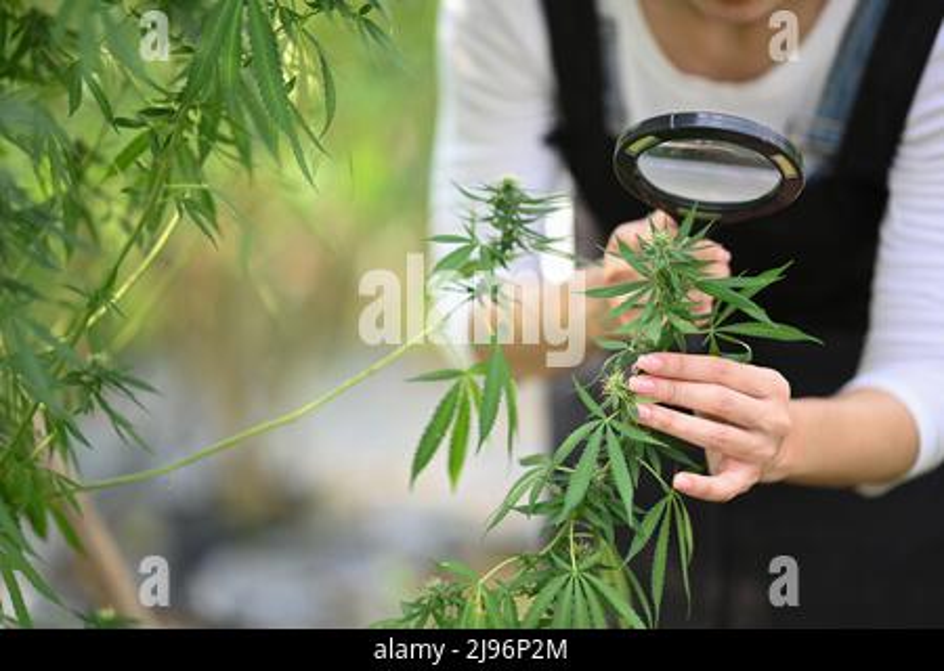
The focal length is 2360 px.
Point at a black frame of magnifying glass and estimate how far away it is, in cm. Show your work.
Position in the image: (710, 133)
Edge pixels: (615, 152), (802, 172)
Span in pixels = √((802 − 615)² + (172 − 152)²) = 188 px
Actual span ≈ 11.0 cm
Depth = focal length × actual span ÷ span in pixels = 2360 × 11.0 ÷ 188 = 138.1 cm
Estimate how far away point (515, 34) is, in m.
1.918
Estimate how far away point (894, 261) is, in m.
1.767
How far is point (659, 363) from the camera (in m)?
1.380
